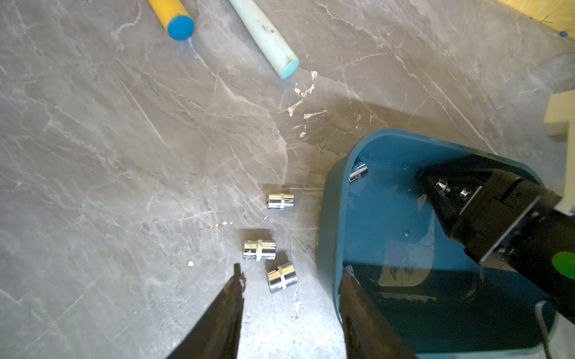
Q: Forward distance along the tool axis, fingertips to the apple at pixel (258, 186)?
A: I don't see an apple.
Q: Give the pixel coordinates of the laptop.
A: I can't tell, because I don't see any laptop.
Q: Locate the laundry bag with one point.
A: No laundry bag in view, so I can't say.
Q: Do you have the box in sight? Yes or no?
A: Yes
